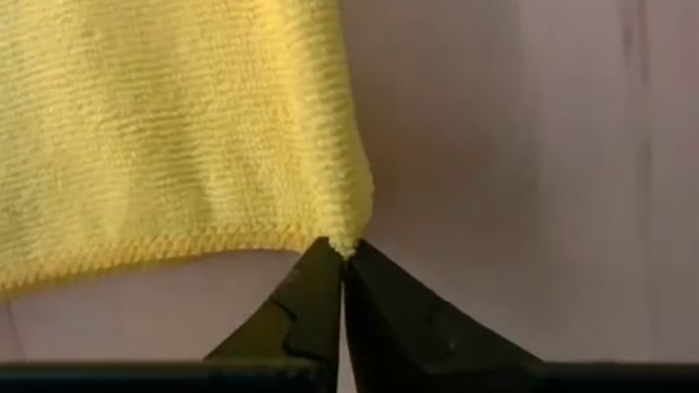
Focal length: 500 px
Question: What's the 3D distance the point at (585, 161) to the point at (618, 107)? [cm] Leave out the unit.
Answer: 1.4

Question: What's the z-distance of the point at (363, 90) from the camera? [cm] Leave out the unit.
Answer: 11.4

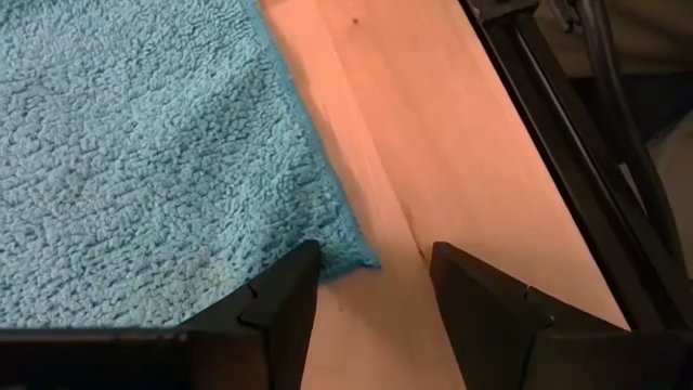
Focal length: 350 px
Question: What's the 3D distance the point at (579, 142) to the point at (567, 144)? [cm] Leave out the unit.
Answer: 0.3

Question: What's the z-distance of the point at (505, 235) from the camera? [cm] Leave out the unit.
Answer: 10.5

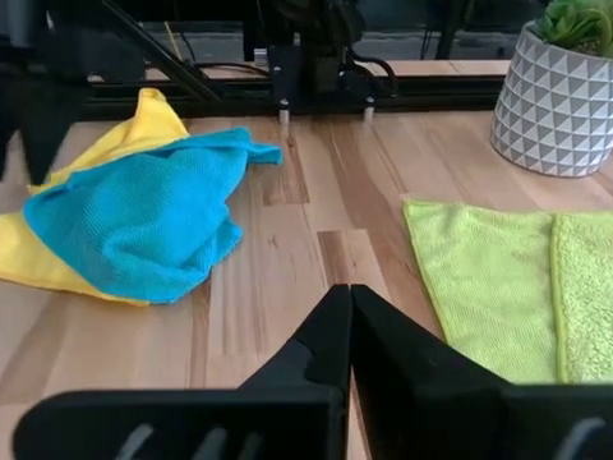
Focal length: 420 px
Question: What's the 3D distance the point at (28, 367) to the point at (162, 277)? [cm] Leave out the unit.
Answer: 9.6

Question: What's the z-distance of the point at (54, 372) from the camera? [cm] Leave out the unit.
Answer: 25.8

